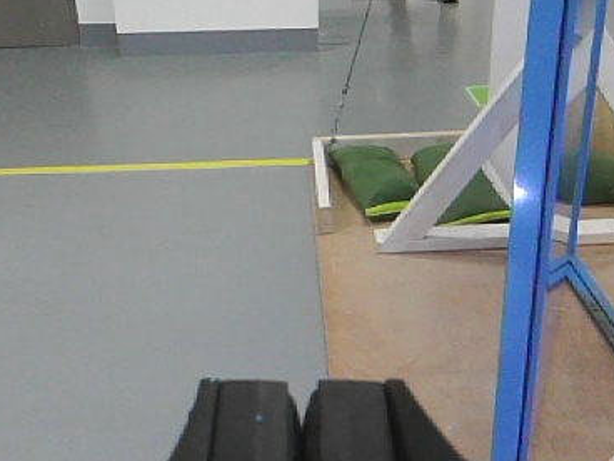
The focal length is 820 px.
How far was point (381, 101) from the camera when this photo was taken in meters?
3.23

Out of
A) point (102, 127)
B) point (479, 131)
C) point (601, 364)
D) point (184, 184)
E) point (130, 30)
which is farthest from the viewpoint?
point (130, 30)

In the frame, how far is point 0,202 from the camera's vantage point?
2.47 m

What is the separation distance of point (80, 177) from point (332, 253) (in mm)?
977

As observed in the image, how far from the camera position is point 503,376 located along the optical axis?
0.89 metres

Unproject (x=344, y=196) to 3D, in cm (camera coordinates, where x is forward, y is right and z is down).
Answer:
(237.3, 10.9, -9.9)

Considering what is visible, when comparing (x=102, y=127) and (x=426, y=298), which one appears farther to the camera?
(x=102, y=127)

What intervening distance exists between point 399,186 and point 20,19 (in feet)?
8.82

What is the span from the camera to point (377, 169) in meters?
2.34

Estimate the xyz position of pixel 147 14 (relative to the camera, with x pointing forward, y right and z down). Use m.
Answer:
(3.876, -0.750, -1.020)

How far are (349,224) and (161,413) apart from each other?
84.1 centimetres

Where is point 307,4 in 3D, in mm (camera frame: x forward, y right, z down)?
(3871, 4, -1066)

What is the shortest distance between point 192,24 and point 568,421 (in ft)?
9.63

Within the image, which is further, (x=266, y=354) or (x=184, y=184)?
(x=184, y=184)

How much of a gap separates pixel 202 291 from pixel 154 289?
0.392ft

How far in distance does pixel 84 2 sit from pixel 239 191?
2094mm

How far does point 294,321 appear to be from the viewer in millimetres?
1835

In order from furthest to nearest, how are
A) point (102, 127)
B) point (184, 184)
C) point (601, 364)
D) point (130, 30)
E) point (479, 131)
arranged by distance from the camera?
point (130, 30)
point (102, 127)
point (184, 184)
point (479, 131)
point (601, 364)

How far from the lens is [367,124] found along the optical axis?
117.52 inches

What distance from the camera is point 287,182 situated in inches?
99.31

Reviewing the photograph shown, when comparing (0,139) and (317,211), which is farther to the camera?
(0,139)

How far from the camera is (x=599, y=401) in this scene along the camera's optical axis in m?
1.52

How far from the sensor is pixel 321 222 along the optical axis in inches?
85.39
